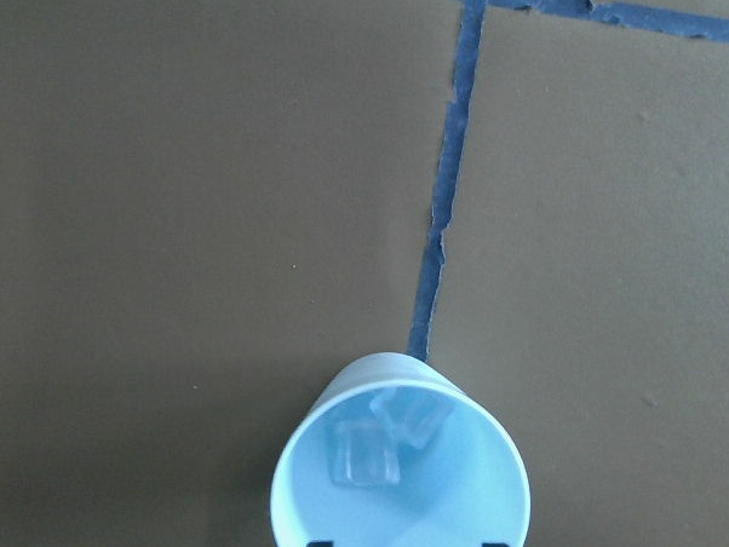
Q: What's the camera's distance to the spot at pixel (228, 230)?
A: 242 mm
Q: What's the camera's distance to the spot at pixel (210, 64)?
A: 236 mm
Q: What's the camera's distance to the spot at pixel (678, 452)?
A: 254 mm
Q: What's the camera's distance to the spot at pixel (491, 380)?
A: 250 mm
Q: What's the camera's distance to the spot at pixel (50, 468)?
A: 249 mm
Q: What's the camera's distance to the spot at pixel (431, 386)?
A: 167 mm
